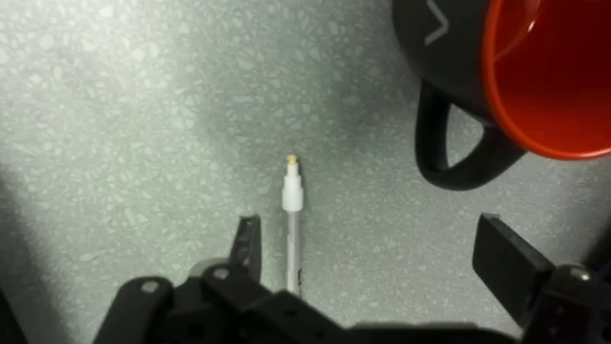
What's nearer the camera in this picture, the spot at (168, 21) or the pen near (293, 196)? Pretty sure it's the spot at (168, 21).
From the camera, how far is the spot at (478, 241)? Somewhere near 16.2 cm.
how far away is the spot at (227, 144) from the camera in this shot Close to 19.9 cm.
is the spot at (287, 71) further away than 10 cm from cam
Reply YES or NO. YES
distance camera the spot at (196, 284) 11.7 cm from the camera.
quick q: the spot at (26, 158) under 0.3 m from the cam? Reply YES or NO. YES
